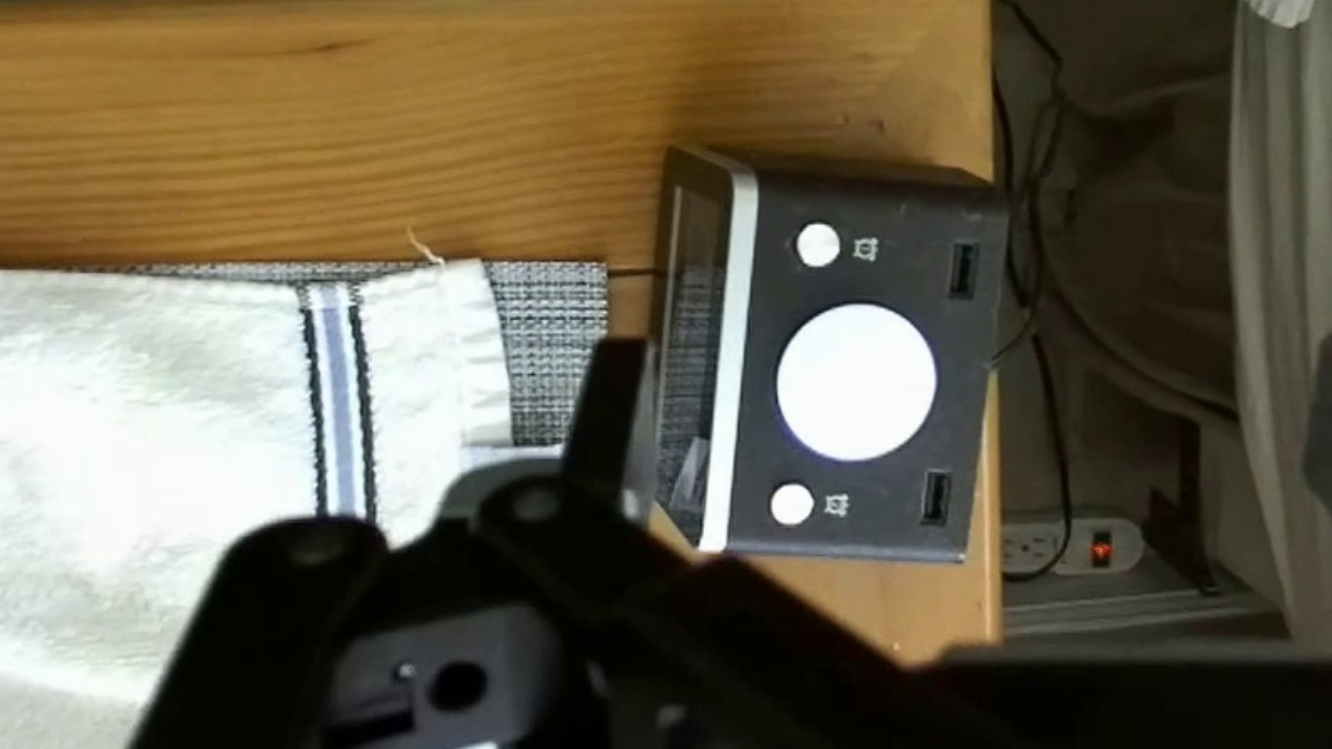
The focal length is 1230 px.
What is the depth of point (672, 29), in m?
0.350
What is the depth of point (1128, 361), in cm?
87.9
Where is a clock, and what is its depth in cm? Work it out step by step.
Location: (908, 285)
Edge pixels: (807, 556), (839, 165)
Size in the image = sqrt((839 - 807)^2 + (556 - 165)^2) = 392 px
Physical size ≈ 9.9 cm
Depth = focal length * physical size / size in the image = 1230 * 9.9 / 392 = 31.1 cm
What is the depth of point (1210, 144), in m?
0.769
